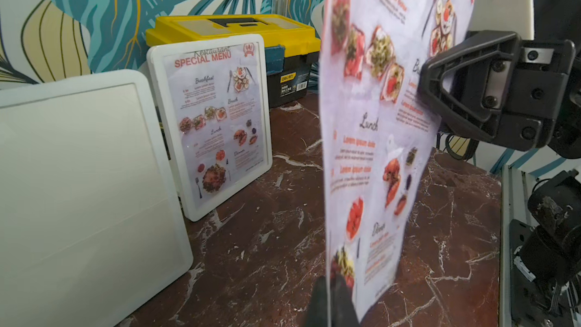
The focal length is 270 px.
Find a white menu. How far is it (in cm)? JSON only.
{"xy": [209, 75], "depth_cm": 35.3}
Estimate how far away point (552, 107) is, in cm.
17.0
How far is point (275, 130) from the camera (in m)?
0.62
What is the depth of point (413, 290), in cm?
36.3
